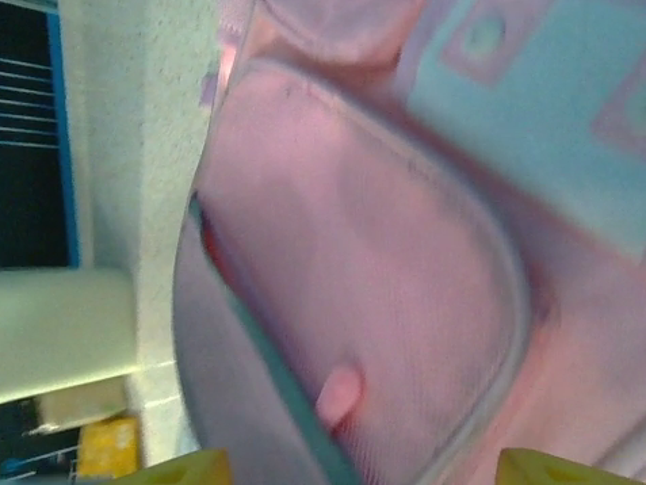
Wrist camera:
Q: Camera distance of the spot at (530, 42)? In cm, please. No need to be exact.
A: 16 cm
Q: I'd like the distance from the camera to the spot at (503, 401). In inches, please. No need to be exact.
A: 6 in
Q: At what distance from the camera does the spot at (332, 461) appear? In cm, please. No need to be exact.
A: 18 cm
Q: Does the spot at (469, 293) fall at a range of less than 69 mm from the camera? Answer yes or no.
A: no
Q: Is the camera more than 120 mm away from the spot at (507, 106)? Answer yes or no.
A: yes
